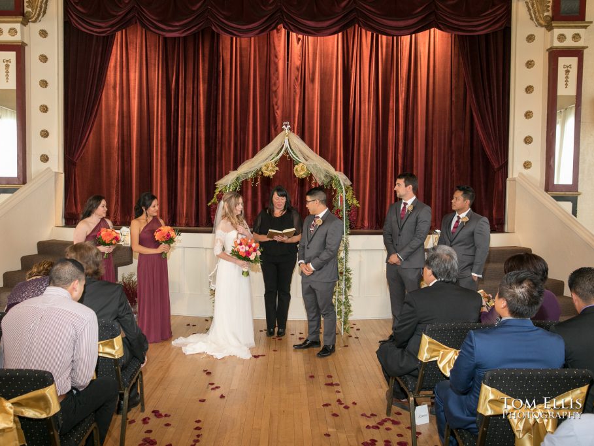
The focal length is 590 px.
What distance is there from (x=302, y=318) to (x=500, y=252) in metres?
2.92

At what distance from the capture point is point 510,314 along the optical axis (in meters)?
3.08

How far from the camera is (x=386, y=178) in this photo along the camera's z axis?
33.2 ft

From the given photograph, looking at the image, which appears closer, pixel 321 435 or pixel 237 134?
pixel 321 435

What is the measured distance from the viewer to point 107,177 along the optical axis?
10078 millimetres

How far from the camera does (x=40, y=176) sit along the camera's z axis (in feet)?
28.8

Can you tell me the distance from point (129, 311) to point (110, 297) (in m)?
0.19

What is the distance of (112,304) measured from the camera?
4191 mm

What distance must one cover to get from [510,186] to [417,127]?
1865 millimetres

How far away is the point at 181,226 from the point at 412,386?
6.63m

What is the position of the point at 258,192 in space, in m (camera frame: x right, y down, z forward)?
(-0.66, -0.52, 10.12)

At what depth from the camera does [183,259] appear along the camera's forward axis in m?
8.11

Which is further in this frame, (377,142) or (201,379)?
(377,142)

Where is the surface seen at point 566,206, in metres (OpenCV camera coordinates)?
(3.97, -0.24, 8.78)

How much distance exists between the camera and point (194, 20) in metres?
8.48

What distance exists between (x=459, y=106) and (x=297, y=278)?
14.0ft

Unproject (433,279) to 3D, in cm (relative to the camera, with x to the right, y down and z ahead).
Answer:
(97, 40, 423)

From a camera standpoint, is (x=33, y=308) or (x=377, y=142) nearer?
(x=33, y=308)

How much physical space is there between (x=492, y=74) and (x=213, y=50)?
4.58 m

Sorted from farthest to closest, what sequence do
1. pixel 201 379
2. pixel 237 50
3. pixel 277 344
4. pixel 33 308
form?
pixel 237 50 > pixel 277 344 > pixel 201 379 > pixel 33 308

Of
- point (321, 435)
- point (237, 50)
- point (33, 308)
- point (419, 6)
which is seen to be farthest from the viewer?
point (237, 50)

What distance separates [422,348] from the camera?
3730mm

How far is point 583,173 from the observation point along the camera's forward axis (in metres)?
9.07
